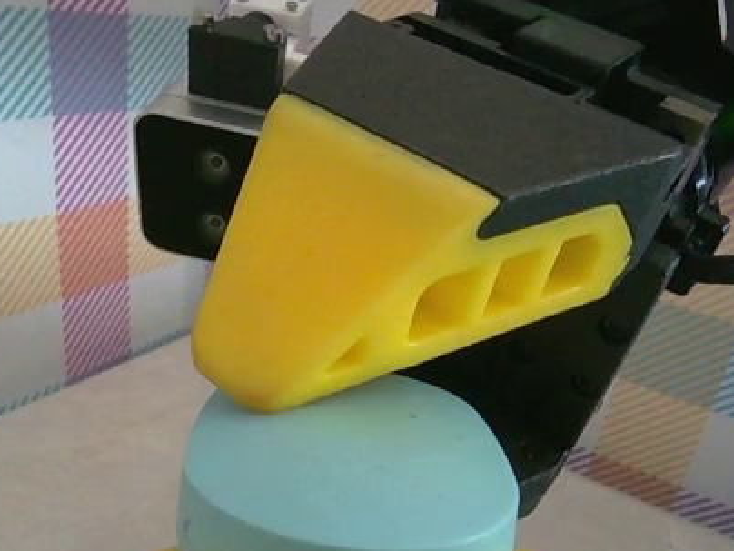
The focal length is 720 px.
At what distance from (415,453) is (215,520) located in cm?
2.4

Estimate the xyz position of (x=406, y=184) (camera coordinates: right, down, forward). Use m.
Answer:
(0.005, -0.011, 0.086)

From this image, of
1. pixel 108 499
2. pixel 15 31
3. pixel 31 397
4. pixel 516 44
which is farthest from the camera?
pixel 31 397

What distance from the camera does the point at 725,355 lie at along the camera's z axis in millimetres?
656

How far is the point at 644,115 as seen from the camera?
13.5 cm

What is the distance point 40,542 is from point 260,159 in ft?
1.631

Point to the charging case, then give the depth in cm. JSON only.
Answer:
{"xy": [342, 531], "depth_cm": 6.7}

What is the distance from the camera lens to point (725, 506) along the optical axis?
67.9 cm

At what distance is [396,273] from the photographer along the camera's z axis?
8.4 cm

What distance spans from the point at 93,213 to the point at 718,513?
0.678 m

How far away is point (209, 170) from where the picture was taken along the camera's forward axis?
0.587 feet

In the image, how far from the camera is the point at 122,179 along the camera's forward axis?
0.722 m

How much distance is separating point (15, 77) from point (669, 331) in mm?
622

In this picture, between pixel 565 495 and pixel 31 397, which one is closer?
pixel 565 495

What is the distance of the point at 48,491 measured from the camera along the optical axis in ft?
1.772

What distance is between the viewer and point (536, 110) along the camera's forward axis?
102mm

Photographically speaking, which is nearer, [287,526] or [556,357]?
[287,526]

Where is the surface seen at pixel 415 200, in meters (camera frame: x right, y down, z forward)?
(0.006, -0.009, 0.085)
